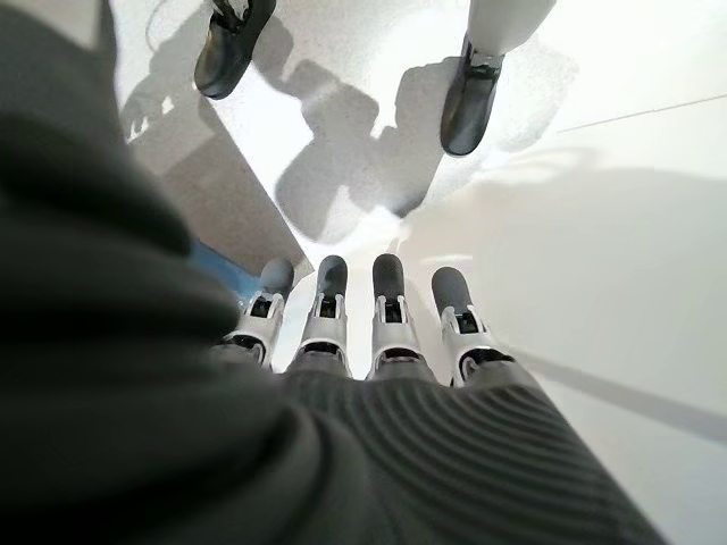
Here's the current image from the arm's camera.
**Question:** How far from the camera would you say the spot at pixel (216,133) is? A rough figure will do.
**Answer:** I'd say 57 cm.

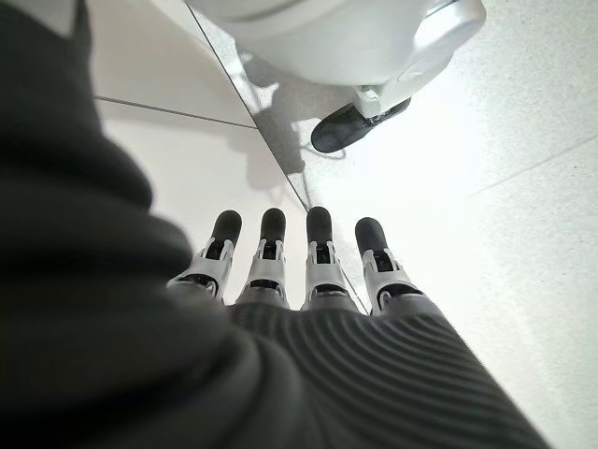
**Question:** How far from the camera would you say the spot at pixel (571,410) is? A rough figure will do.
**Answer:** I'd say 63 cm.

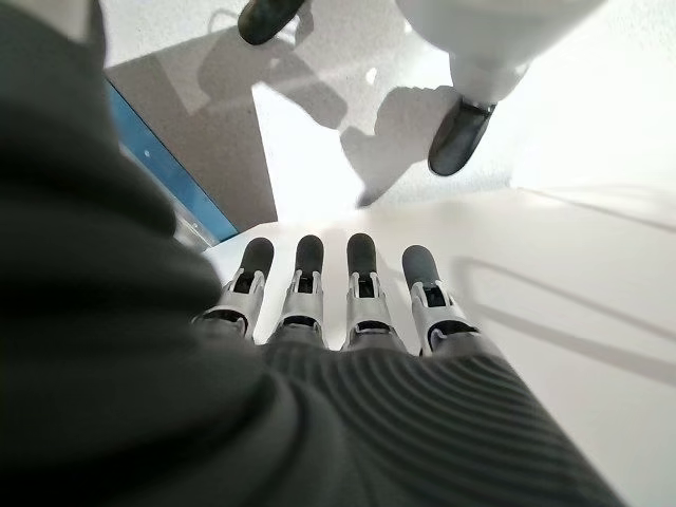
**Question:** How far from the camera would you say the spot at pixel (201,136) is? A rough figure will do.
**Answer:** I'd say 61 cm.

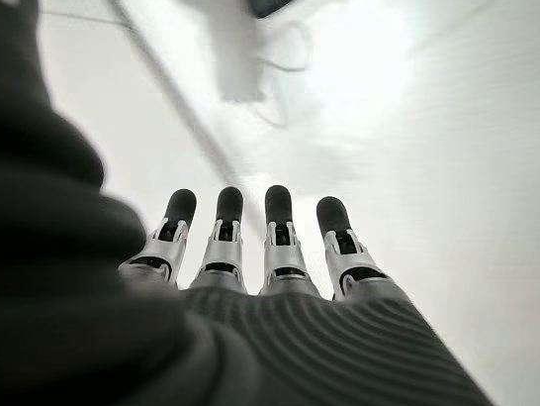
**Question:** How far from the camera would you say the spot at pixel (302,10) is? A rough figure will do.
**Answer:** I'd say 55 cm.

